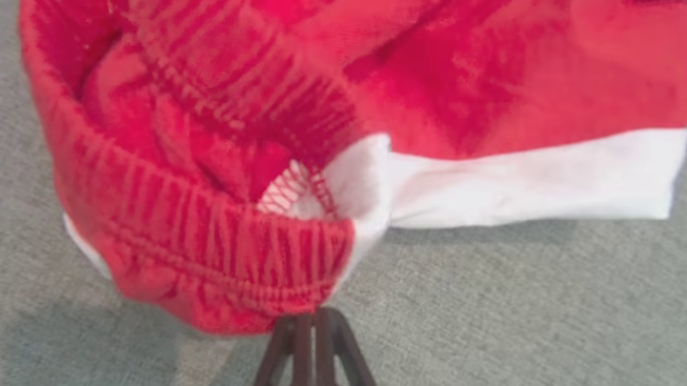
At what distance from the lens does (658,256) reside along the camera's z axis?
15.3cm

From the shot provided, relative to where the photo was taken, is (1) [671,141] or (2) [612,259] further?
(2) [612,259]

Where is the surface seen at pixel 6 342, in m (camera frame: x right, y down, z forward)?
(-0.072, 0.031, 0.102)

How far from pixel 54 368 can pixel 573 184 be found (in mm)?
120

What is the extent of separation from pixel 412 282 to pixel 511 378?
38 millimetres

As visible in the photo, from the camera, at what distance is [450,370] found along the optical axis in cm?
12.7

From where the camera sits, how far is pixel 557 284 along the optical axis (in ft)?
0.46

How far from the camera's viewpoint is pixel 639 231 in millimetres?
153

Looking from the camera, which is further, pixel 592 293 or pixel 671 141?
pixel 592 293

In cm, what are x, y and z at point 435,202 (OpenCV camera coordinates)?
(2.0, 0.2, 11.5)

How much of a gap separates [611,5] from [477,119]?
3.6 cm

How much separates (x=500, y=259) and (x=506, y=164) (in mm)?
30

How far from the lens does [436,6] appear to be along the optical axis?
0.13 metres

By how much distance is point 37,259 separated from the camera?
0.11m

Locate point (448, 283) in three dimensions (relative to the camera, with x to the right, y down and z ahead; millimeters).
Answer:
(27, 23, 131)

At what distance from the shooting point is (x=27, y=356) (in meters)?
0.10

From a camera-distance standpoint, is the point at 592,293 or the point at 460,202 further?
the point at 592,293

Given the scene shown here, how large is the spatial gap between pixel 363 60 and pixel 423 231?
0.04m

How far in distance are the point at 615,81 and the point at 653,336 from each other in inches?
3.07

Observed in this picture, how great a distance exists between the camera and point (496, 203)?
11.6 centimetres

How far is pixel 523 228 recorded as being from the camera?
0.14 m
